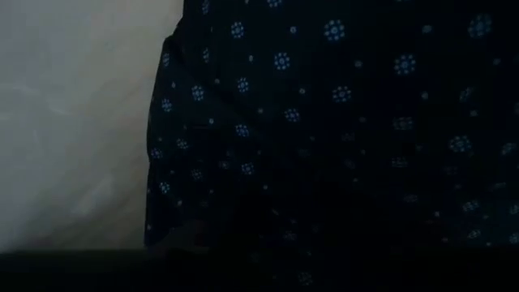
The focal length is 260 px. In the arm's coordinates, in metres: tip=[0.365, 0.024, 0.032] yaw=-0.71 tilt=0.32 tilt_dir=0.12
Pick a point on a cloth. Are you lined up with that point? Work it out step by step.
Cloth: at (334, 109)
Spot straight below the gripper: (282, 191)
Offset right in the picture: about 0.016 m
Offset up in the picture: about 0.035 m
Picture right, in the arm's axes = (cos(yaw), sin(yaw)) = (cos(-0.71), sin(-0.71)) = (0.758, -0.652)
Picture up, in the arm's axes = (-sin(yaw), cos(yaw)) = (0.652, 0.758)
Move = offset right * picture right + offset up * picture up = 0.016 * (0.758, -0.652) + 0.035 * (0.652, 0.758) = (0.035, 0.016) m
Target = tip + move = (0.365, 0.024) + (0.035, 0.016) = (0.400, 0.040) m
Length of the move = sqrt(0.035^2 + 0.016^2) = 0.038 m
Lined up (within 0.02 m)? 0.038 >= 0.02, so no
